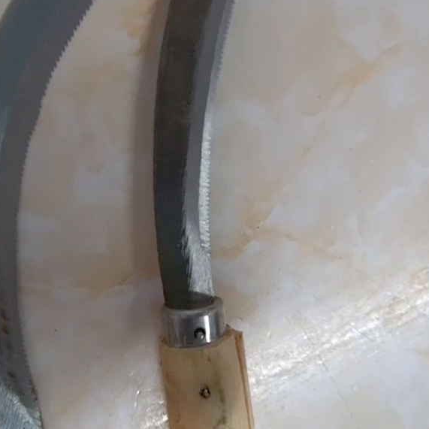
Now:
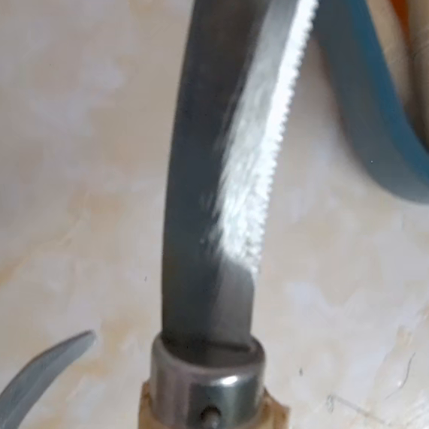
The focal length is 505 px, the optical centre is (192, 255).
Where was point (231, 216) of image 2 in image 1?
moved
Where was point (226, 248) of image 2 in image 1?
moved
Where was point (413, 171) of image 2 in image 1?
out of view
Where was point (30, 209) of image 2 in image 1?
out of view
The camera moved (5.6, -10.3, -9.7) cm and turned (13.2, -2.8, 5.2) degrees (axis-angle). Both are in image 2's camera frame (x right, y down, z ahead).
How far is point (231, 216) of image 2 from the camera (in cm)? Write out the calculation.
Match in image 1: it moved, so can't triangulate
Depth by eye: about 6.0 cm
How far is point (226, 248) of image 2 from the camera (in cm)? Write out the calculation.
Match in image 1: it moved, so can't triangulate
Depth by eye: about 6.2 cm
